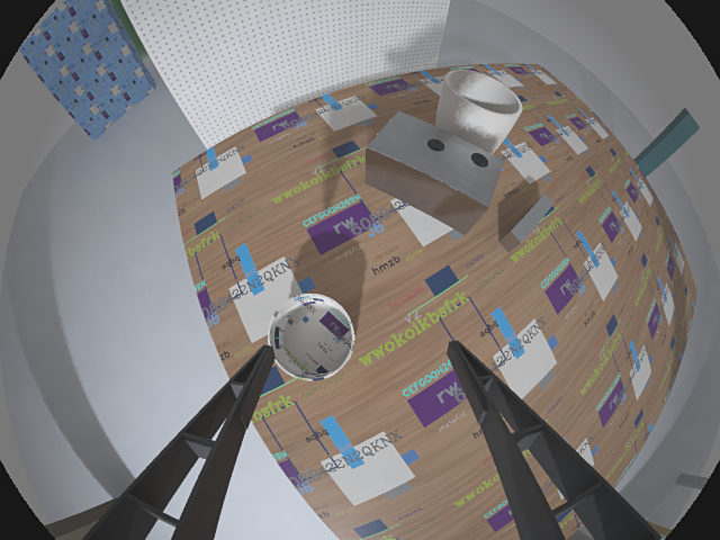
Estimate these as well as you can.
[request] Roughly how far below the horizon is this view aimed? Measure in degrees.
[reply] 73 degrees
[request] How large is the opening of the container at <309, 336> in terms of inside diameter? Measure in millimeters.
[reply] 51 mm
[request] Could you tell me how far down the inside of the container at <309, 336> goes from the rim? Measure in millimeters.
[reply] 28 mm
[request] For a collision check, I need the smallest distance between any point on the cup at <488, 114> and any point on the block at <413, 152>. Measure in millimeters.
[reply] 8 mm
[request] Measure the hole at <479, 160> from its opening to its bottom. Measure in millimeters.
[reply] 10 mm
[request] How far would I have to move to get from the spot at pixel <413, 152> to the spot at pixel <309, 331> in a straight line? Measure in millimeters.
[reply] 150 mm
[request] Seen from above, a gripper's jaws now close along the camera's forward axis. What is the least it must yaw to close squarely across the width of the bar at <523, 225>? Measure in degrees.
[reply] 38 degrees
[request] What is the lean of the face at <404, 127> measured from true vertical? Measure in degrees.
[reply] 90 degrees
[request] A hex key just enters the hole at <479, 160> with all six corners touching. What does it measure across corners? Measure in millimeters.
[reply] 15 mm
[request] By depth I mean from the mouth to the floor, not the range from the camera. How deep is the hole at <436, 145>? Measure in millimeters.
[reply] 10 mm
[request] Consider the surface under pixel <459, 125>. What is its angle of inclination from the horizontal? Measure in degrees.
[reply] 88 degrees
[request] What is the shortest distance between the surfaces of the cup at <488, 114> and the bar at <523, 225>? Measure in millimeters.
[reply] 62 mm
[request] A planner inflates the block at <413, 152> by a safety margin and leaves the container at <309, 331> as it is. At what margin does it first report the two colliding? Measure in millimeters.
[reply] 105 mm
